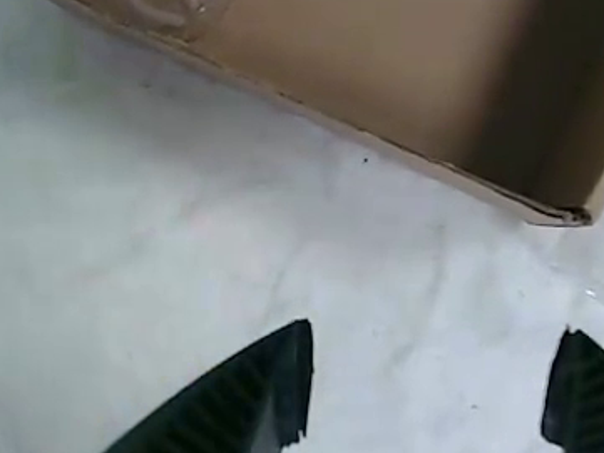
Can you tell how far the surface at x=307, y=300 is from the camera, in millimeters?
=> 231
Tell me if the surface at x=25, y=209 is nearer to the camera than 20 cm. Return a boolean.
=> False
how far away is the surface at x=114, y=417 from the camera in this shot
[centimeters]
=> 23.3
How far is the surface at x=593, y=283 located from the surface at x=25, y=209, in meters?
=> 0.175
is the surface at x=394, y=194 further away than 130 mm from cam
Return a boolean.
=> True
